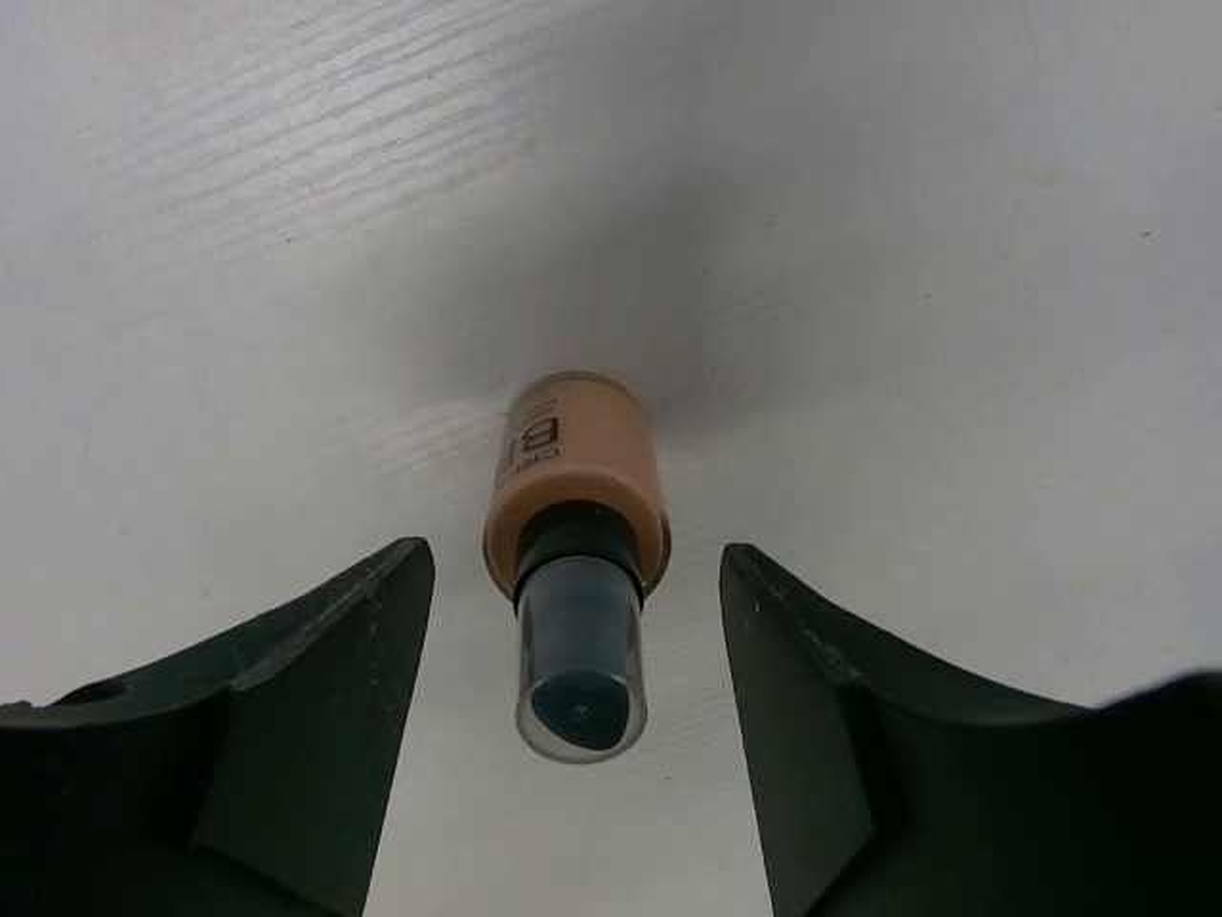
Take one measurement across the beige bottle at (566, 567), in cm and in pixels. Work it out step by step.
Real size: about 3.4 cm
Opposite edges: (487, 567), (665, 567)
Apparent size = 665 - 487 = 178 px
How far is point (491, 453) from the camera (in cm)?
18.8
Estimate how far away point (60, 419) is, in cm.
17.8
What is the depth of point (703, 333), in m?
0.176
